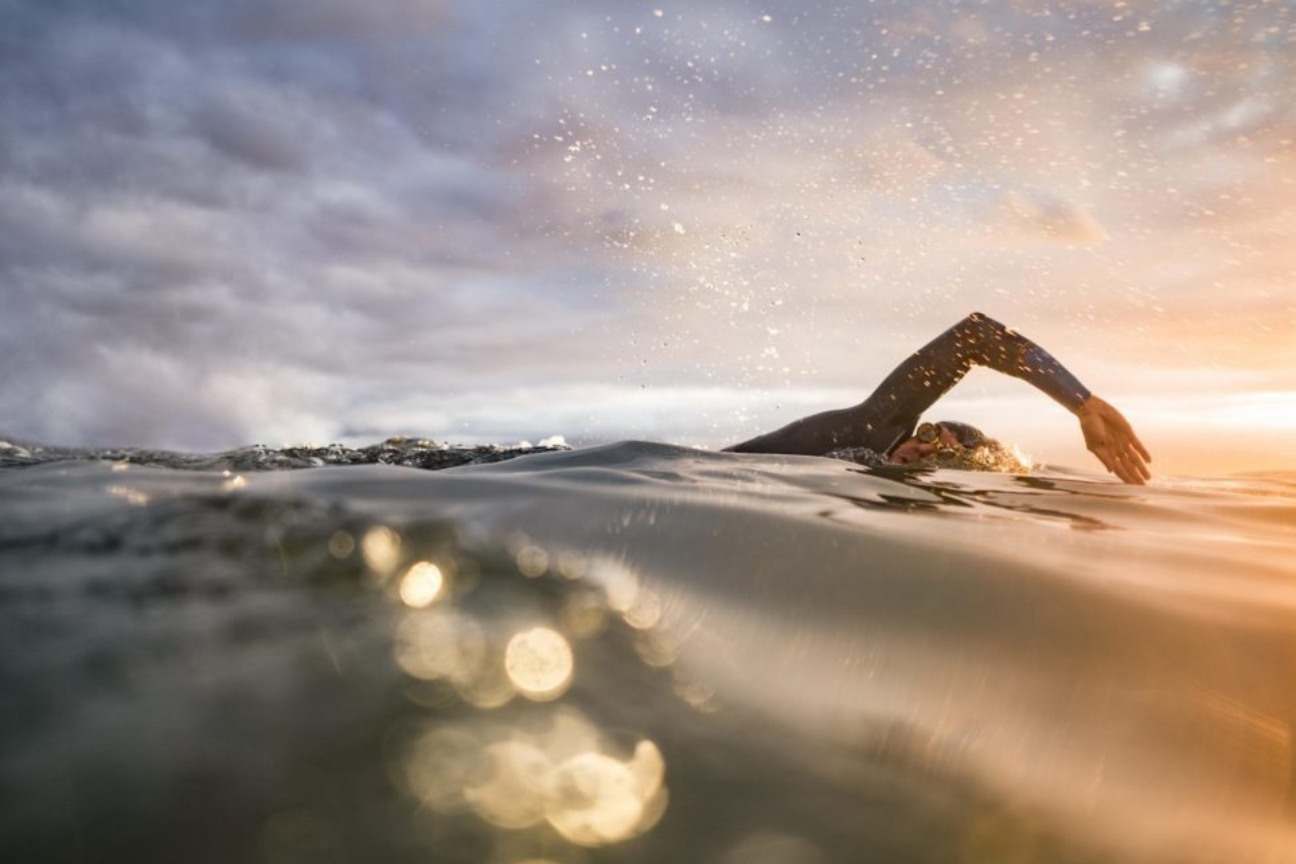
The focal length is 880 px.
Looking through the camera, the swimmer at x=933, y=382 is about 1.72 m away.
